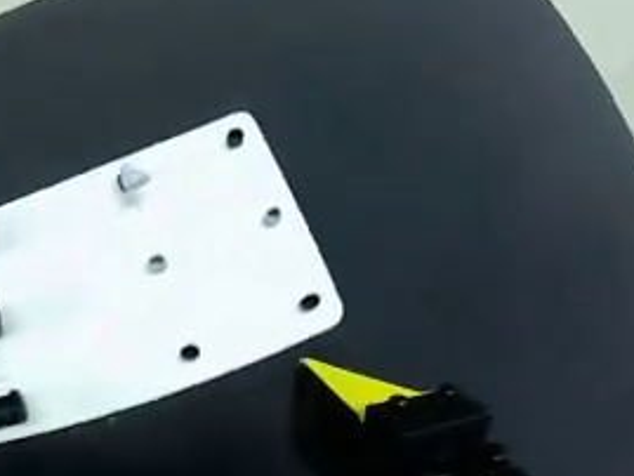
camera range to the point at (441, 371) = 33.6 centimetres
est. distance the point at (557, 220) to the point at (95, 43) = 40.7 centimetres
real distance the point at (78, 404) to the point at (441, 371) = 24.1 centimetres
the point at (95, 43) depth (from camera) = 34.5 centimetres
the point at (557, 220) depth value = 38.9 centimetres
the point at (486, 38) distance from lens = 42.4 centimetres
the point at (78, 404) range from camera = 27.3 centimetres
depth at the point at (161, 265) = 30.4 centimetres
